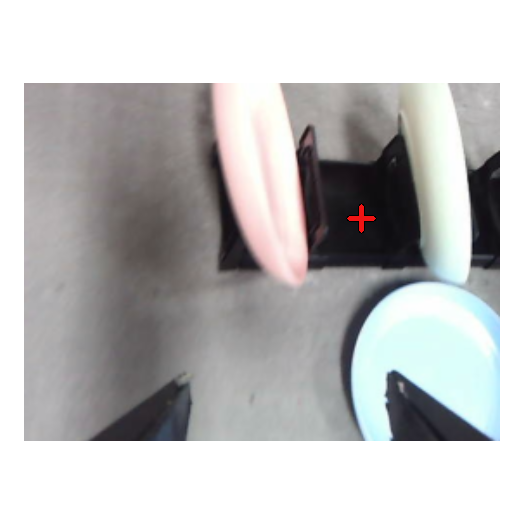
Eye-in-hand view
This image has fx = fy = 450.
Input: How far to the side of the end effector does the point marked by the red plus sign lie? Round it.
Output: right by 7 centimeters
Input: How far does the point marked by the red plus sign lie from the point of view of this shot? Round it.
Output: ~46 centimeters
